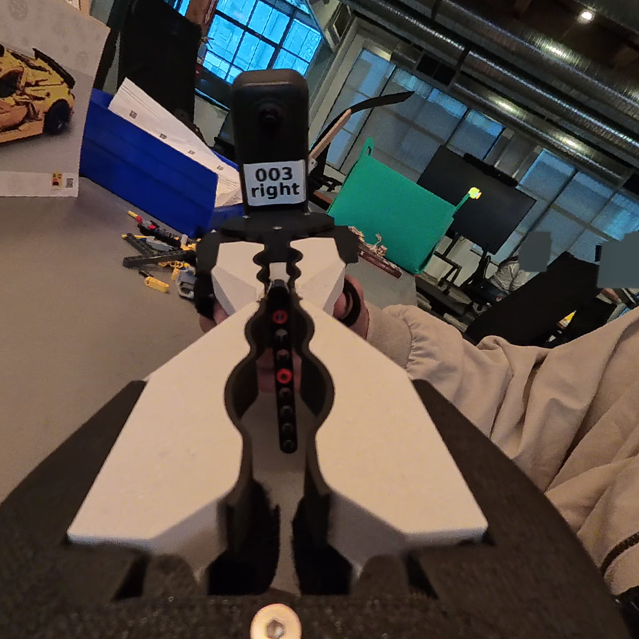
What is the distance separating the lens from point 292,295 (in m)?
0.13

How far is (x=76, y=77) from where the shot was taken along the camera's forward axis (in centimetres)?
45.1

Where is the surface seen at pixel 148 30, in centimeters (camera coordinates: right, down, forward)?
(-55.1, -90.8, 132.7)

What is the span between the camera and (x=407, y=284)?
129.2 centimetres

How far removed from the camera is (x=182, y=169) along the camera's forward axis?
57.2 cm

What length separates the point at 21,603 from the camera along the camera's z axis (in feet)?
0.17

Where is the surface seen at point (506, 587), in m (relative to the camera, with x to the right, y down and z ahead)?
(0.025, 0.037, 0.059)

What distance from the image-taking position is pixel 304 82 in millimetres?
242

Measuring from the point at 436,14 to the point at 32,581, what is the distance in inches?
242.37

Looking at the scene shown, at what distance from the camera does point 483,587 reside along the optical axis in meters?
0.06

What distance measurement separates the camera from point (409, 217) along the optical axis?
148.6 cm

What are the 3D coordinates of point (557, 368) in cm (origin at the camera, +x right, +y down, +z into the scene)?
(21.1, 4.5, 40.0)

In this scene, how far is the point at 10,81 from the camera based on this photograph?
377 millimetres
